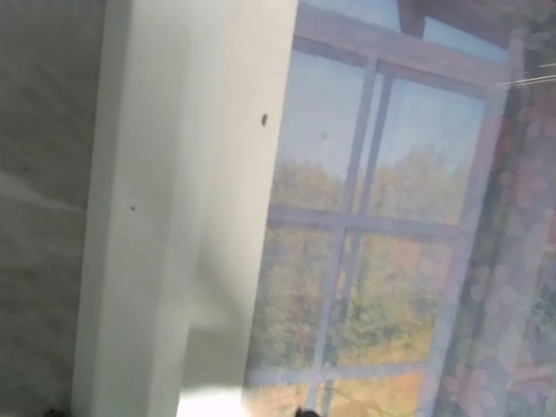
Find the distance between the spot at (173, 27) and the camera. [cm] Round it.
About 7 cm.
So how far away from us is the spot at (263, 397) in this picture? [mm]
The camera is 123 mm from the spot at (263, 397).
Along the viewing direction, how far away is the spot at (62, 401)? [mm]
Roughly 85 mm.
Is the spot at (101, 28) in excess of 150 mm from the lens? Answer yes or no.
no
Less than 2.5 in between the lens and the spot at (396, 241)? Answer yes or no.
no
